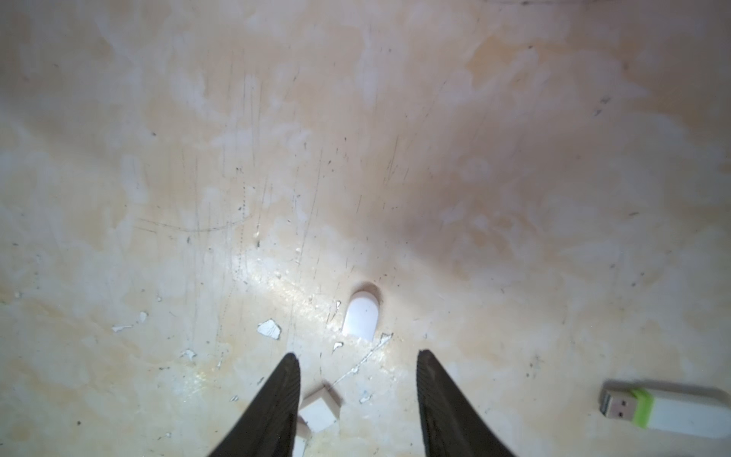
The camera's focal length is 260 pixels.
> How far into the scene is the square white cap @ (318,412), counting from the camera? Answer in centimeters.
Its depth is about 14 centimeters.
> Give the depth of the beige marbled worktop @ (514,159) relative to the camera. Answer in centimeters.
Looks like 12 centimeters.
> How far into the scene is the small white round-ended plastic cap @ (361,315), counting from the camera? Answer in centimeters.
13 centimeters, roughly.
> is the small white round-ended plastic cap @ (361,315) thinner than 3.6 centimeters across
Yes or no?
Yes
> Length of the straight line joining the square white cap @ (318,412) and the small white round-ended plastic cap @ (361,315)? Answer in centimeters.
~6 centimeters
